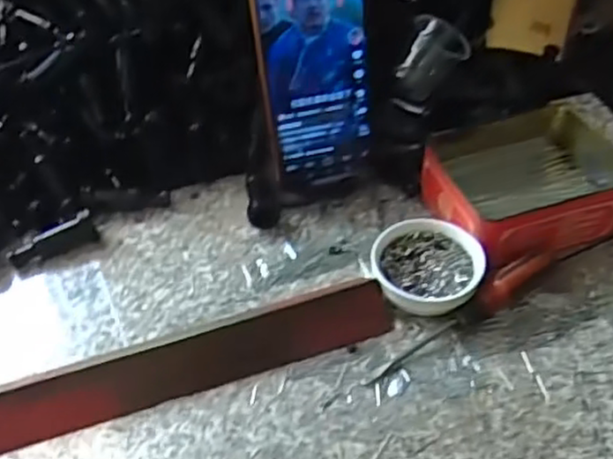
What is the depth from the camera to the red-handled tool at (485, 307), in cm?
43.7
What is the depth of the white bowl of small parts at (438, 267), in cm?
46.1
